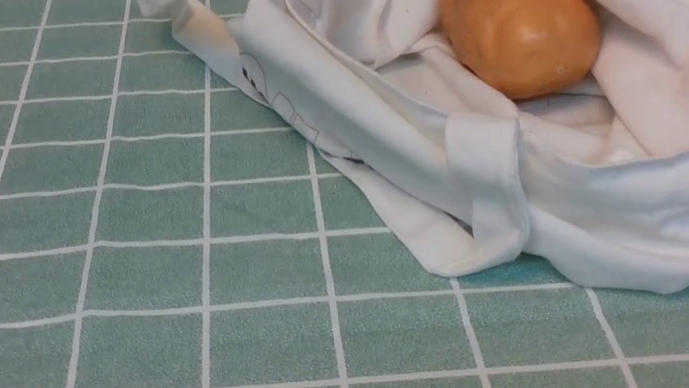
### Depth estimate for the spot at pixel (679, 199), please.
30.6 cm

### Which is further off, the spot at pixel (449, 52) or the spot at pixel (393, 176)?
the spot at pixel (449, 52)

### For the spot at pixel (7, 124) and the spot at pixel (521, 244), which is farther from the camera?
the spot at pixel (7, 124)

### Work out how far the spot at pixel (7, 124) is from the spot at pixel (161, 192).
9.3 cm

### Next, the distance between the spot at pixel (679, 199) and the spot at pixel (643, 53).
9.9 cm

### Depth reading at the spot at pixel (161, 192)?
36.7 cm

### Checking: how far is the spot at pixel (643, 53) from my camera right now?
38.4 cm

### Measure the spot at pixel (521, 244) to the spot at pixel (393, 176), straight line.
6.3 cm

